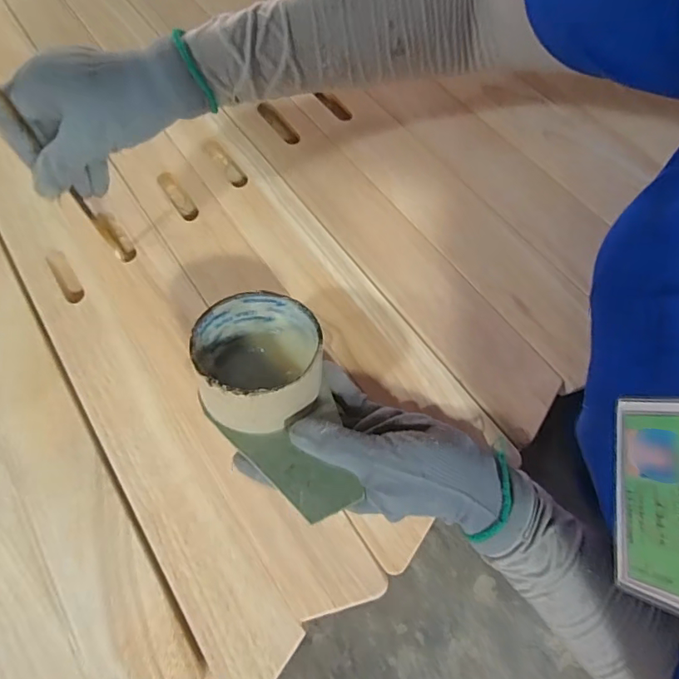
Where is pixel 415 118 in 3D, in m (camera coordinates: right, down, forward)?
(0.069, -0.200, 0.436)

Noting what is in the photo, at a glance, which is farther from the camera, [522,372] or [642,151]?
[642,151]

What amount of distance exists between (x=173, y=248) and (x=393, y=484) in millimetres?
265

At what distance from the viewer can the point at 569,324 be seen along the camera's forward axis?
0.375m

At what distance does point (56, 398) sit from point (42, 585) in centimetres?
12.8

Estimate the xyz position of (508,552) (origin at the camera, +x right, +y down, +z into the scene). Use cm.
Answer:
(10.4, 13.1, 30.2)

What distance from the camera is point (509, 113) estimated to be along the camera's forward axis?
0.438 meters

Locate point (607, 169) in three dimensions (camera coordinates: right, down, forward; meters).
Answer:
(0.230, -0.146, 0.411)

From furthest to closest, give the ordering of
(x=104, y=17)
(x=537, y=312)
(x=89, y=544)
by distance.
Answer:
(x=104, y=17)
(x=537, y=312)
(x=89, y=544)

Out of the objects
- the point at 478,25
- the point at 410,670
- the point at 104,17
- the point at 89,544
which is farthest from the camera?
the point at 410,670

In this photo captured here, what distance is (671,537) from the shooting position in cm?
23.3

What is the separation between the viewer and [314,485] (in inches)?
11.83

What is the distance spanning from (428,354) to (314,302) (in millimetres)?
98

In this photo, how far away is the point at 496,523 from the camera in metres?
0.294

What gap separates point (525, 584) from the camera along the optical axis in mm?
307

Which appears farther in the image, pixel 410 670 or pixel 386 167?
pixel 410 670

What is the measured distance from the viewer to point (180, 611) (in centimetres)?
33.1

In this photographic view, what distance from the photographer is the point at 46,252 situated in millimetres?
424

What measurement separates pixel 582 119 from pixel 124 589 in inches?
20.57

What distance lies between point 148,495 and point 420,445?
0.199 metres

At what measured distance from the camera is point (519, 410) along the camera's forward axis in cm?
35.8

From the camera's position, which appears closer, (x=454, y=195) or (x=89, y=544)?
(x=89, y=544)

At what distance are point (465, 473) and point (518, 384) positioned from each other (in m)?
0.102
